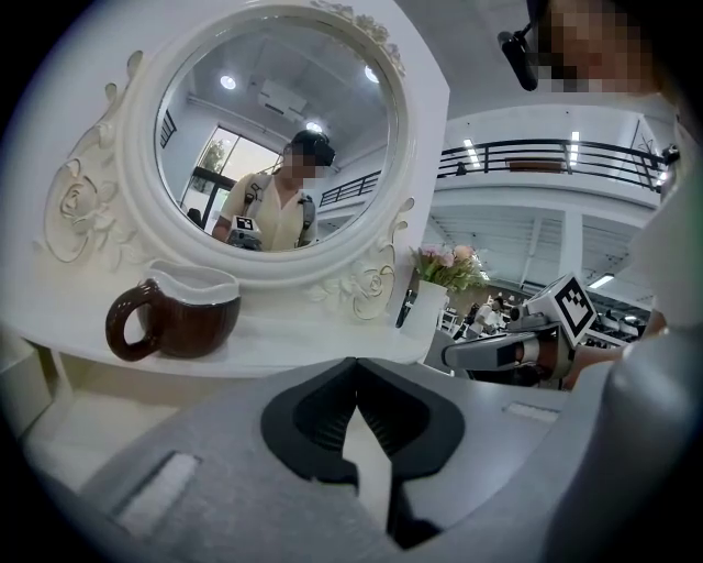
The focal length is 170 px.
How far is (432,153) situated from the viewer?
0.465 m

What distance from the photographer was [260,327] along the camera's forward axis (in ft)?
0.692

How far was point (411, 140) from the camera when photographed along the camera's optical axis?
0.322 meters

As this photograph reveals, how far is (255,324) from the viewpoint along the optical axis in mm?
209

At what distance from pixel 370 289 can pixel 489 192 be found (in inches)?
103.27

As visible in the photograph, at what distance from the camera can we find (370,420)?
83 mm

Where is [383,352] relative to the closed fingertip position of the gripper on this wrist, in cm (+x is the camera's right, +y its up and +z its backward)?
(4.0, -7.0, -15.2)

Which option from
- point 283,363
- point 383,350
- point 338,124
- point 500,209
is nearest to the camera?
point 283,363

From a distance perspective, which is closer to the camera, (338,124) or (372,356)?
(372,356)

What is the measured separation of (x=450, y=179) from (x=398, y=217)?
2.713 m

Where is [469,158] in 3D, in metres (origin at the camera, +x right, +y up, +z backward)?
(2.044, 2.142, -2.229)

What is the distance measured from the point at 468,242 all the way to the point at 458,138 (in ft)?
7.333

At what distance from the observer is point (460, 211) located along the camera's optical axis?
7.610 feet

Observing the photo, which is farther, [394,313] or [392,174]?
[394,313]

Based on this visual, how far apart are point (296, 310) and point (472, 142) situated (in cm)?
386.0

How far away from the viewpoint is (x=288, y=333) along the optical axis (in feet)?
0.735

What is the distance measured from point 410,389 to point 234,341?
0.186 metres

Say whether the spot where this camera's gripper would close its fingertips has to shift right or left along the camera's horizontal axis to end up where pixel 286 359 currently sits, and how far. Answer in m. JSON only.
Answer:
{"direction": "left", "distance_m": 0.085}

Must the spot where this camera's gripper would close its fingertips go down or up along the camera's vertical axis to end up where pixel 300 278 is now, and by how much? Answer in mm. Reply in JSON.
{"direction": "up", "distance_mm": 53}

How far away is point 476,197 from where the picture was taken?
75.53 inches

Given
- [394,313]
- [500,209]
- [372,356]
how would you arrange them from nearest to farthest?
[372,356], [394,313], [500,209]

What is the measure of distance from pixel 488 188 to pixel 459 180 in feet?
1.475

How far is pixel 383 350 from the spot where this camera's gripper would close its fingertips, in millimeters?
182

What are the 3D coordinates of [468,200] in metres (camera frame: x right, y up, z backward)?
(1.647, 1.136, -2.009)

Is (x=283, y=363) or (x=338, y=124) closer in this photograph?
(x=283, y=363)

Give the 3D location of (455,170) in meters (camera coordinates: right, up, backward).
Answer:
(1.855, 1.997, -2.482)

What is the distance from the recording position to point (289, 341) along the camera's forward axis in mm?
206
